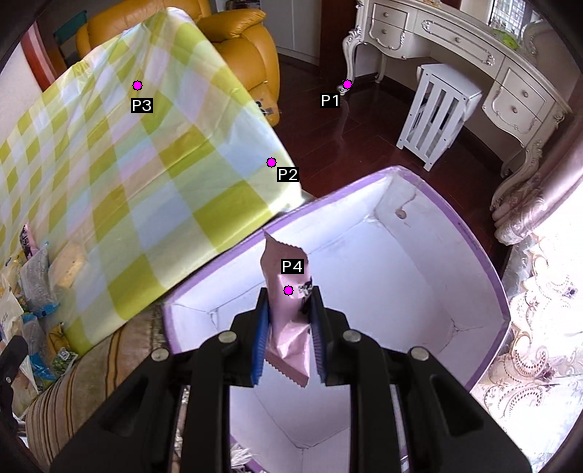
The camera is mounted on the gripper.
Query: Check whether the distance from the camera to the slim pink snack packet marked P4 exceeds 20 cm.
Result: nope
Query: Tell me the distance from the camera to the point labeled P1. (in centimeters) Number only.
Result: 114.4
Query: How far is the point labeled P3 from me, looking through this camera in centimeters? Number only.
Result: 24.5
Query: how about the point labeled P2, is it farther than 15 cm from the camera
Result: yep
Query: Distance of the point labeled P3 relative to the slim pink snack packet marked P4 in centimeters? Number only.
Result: 41.1
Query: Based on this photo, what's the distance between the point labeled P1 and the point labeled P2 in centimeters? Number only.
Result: 137.0
